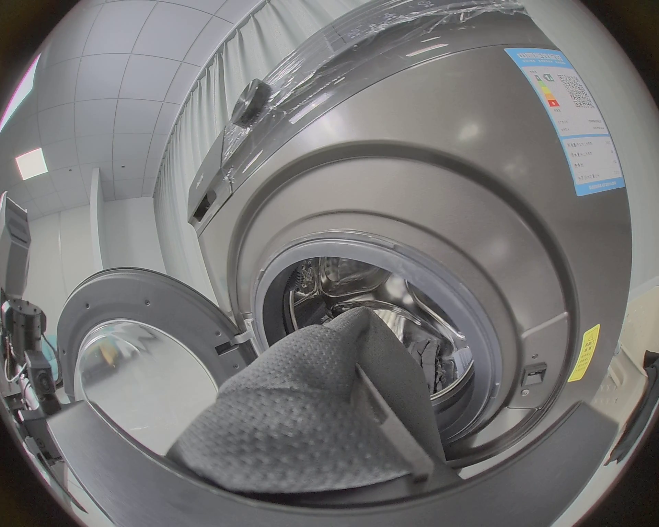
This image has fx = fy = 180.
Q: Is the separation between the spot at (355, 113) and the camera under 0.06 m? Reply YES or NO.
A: NO
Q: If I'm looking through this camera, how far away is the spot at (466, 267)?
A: 0.105 m
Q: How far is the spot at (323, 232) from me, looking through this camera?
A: 0.160 m
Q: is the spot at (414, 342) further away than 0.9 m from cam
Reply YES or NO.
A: NO
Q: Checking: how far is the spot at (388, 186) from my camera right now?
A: 0.119 m
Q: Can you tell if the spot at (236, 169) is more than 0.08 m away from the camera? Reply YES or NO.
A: YES
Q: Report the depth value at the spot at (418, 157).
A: 0.099 m
